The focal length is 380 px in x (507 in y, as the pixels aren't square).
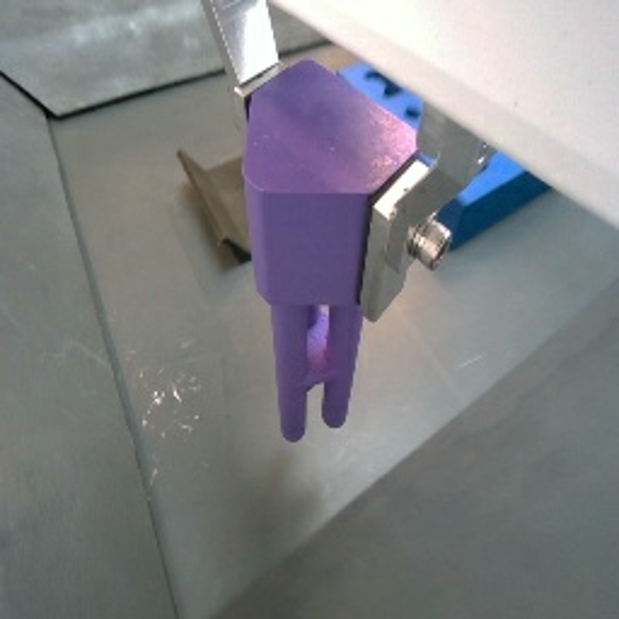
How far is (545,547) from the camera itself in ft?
0.58

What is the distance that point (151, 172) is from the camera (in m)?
0.45

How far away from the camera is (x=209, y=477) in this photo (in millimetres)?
284

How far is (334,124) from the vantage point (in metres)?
0.12

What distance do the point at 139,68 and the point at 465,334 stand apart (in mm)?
500

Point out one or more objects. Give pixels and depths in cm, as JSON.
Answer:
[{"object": "board", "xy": [496, 192], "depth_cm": 39.5}]

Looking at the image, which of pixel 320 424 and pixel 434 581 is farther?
pixel 320 424

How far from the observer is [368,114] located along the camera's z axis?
12.7 centimetres

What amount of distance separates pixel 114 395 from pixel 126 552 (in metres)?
0.10

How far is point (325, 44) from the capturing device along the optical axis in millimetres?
631

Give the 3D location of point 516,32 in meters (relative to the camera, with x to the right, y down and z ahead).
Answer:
(0.035, -0.034, 0.061)

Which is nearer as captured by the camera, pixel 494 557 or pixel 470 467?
pixel 494 557

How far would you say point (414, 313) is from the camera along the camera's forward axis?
1.206 ft

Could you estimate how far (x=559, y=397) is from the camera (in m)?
0.27

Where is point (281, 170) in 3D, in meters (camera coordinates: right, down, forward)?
(-0.006, -0.031, 0.111)

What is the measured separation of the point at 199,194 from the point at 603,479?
0.36 metres

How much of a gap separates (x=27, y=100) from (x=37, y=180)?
0.15 metres

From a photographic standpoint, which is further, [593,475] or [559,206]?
[559,206]
